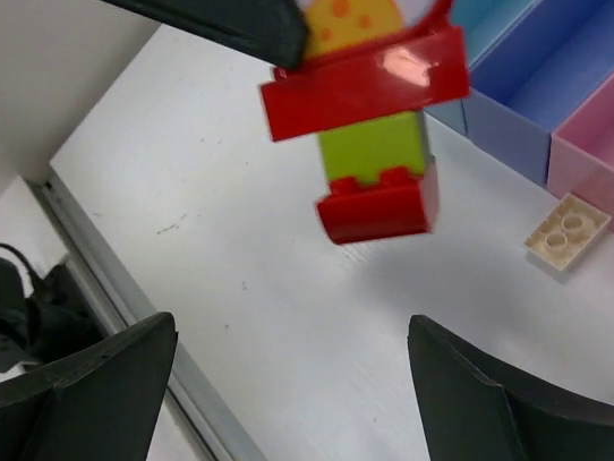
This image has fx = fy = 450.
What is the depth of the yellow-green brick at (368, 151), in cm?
14.0
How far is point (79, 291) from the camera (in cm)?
48.7
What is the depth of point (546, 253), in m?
0.299
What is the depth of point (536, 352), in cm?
29.7
